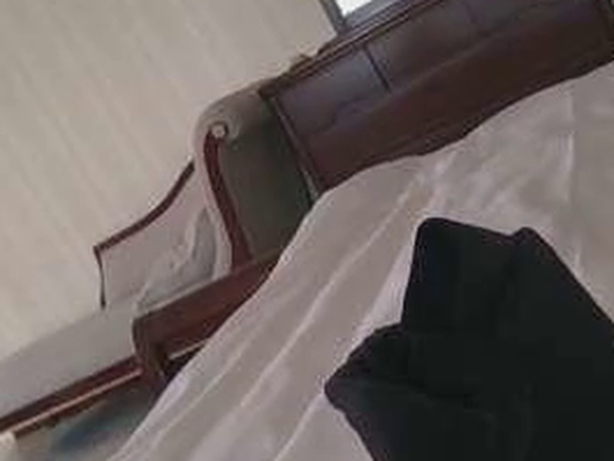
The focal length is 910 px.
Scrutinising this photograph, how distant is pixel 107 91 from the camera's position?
3831mm

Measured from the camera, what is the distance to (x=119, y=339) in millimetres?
3275

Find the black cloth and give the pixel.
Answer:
(506, 360)

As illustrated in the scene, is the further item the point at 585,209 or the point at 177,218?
the point at 177,218

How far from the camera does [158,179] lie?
153.14 inches

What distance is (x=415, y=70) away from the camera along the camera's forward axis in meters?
2.998

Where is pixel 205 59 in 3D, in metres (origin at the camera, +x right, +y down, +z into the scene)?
(-0.388, -0.663, 3.683)

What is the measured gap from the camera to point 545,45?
9.385 ft

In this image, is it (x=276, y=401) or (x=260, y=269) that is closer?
(x=276, y=401)

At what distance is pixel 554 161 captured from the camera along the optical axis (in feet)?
3.269

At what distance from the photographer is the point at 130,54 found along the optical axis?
3758 millimetres

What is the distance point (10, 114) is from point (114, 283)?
82.2 centimetres

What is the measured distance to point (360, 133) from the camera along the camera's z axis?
10.196 ft

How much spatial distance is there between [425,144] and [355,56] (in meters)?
0.366

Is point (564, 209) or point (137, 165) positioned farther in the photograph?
point (137, 165)

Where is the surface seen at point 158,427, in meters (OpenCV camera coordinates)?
(-0.132, 0.179, 0.826)

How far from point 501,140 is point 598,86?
16.2 centimetres

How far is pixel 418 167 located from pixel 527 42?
1571 millimetres
